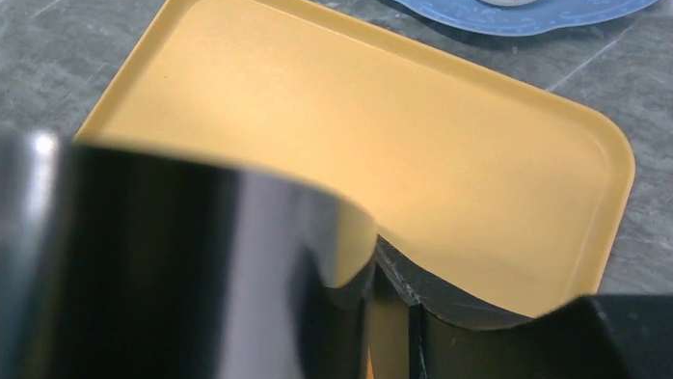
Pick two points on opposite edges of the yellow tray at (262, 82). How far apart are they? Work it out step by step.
Physical size: about 31.6 cm
Edge pixels: (137, 46), (613, 235)
Size in pixels = sqrt((613 - 137)^2 + (235 - 46)^2) = 512 px
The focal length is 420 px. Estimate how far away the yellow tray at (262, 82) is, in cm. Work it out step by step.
Depth = focal length * physical size / size in pixels = 420 * 31.6 / 512 = 25.9 cm
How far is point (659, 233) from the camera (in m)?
0.233
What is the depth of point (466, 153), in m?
0.252
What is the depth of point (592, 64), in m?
0.263
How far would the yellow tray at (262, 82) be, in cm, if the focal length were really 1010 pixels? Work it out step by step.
Depth = focal length * physical size / size in pixels = 1010 * 31.6 / 512 = 62.3 cm
